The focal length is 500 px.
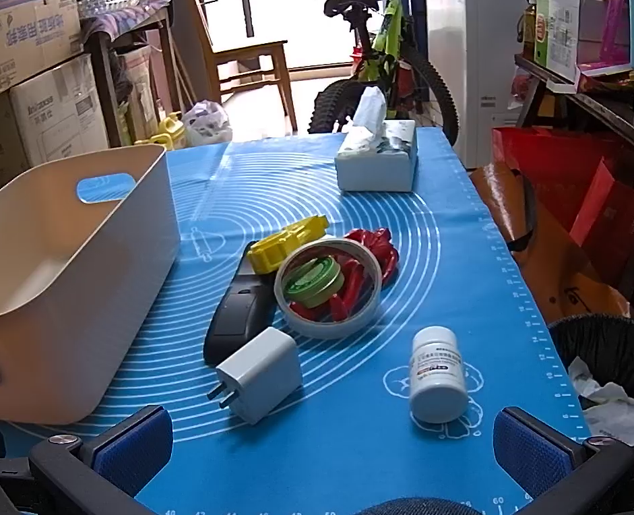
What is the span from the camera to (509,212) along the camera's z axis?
2.660ft

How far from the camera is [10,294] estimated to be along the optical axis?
0.479 metres

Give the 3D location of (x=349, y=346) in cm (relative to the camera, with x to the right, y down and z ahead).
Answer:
(2.5, 6.9, 38.4)

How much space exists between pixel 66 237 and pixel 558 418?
0.548m

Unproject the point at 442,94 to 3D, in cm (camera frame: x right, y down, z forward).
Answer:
(40.9, -54.8, 158.5)

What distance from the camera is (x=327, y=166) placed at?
27.47 inches

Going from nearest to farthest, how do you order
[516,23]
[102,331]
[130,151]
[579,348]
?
[102,331], [130,151], [579,348], [516,23]

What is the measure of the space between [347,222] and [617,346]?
43.4 centimetres

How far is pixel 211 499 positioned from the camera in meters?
0.278

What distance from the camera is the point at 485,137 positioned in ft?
5.466

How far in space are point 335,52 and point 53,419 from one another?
11.052ft

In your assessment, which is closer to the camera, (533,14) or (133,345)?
(133,345)

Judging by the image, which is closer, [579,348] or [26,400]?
[26,400]

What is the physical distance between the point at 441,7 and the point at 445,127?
0.522m

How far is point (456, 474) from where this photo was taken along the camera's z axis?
0.274m

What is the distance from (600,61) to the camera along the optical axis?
2.981 ft

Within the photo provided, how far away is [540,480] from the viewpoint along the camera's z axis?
0.098 meters

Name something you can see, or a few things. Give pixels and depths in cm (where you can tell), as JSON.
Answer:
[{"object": "white pill bottle", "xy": [433, 374], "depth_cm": 29.9}, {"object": "empty beige bin", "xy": [40, 287]}, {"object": "white charger", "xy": [259, 374], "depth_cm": 31.3}, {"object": "tissue box", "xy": [377, 154], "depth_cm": 58.3}, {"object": "black remote", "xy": [234, 318], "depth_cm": 39.5}, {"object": "tape roll", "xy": [329, 290], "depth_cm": 40.5}]
